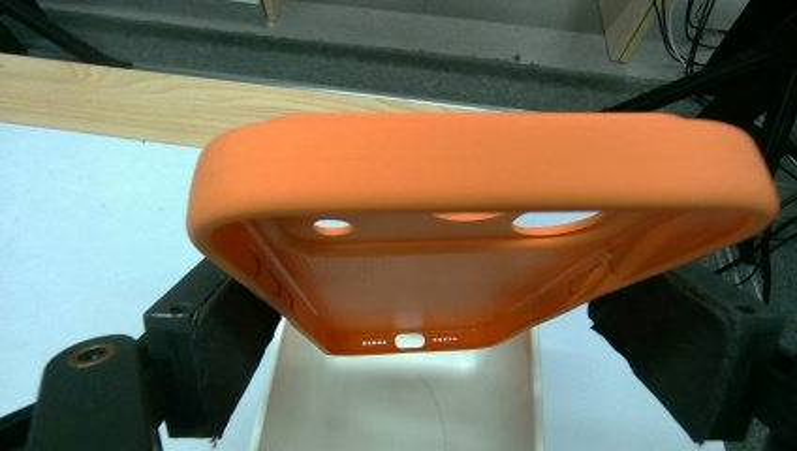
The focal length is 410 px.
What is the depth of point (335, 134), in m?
0.045
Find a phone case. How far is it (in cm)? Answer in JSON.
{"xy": [480, 177], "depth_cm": 4.3}
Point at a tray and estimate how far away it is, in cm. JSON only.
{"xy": [395, 403], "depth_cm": 22.3}
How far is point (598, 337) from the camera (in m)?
0.244
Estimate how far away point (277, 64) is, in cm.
131.7
